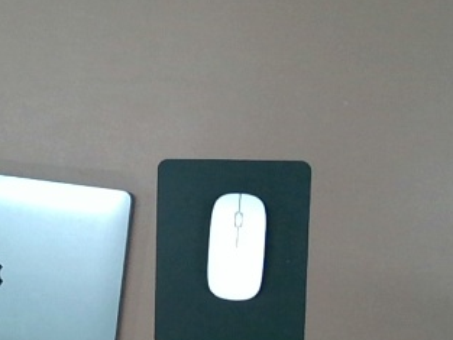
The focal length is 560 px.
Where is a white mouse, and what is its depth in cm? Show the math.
Pixel: (236, 220)
Edges: (232, 300), (240, 195)
Apparent span = sqrt((240 - 232)^2 + (300 - 195)^2) = 105 px
True span ≈ 11.3 cm
Depth = focal length * true span / apparent span = 560 * 11.3 / 105 = 60.3 cm
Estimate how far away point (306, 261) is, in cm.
60.4
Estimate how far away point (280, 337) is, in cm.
61.4
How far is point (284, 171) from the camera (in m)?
0.60
